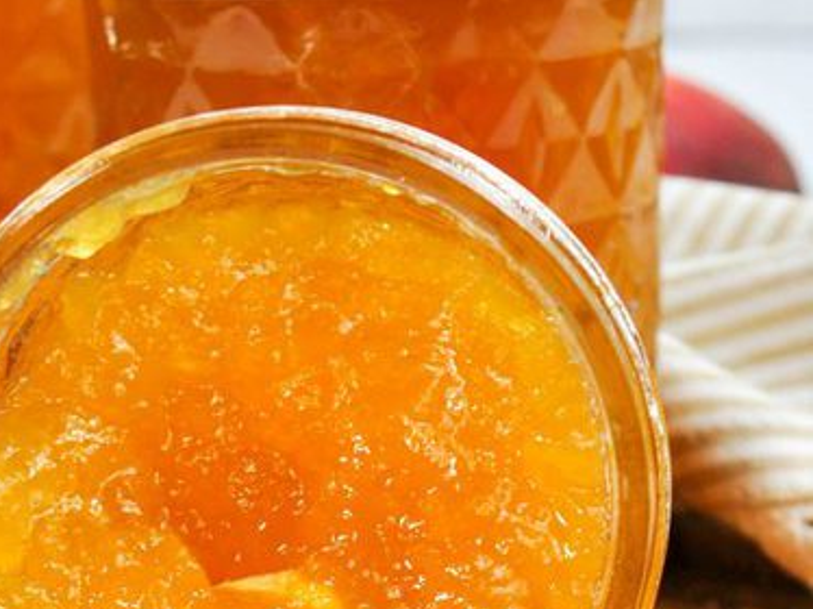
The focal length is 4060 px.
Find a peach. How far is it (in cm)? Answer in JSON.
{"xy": [722, 142], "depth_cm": 61.7}
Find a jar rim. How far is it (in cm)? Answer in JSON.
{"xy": [381, 164], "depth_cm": 40.9}
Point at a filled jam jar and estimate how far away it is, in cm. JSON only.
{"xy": [272, 507], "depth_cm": 40.9}
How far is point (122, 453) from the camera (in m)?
0.41
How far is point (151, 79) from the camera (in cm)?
45.4
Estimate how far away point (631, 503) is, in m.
0.41
